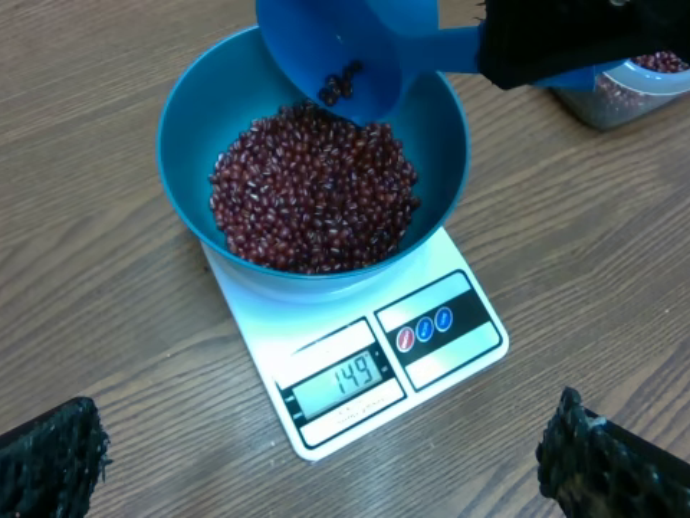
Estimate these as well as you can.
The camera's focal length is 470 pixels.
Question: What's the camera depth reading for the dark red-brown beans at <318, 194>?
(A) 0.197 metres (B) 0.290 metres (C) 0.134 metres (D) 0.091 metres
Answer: B

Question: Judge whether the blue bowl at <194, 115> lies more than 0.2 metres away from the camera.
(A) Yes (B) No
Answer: A

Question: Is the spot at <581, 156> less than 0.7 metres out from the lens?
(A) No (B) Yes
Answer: B

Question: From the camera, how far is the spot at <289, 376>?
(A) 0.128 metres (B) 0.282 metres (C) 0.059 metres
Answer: B

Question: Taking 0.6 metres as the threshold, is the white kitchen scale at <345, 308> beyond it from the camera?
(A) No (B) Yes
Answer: A

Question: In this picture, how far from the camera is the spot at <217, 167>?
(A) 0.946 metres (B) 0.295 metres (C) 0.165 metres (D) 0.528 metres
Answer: B

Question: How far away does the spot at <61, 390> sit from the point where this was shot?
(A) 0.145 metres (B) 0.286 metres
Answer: B

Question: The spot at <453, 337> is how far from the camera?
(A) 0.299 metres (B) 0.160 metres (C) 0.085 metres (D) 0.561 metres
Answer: A

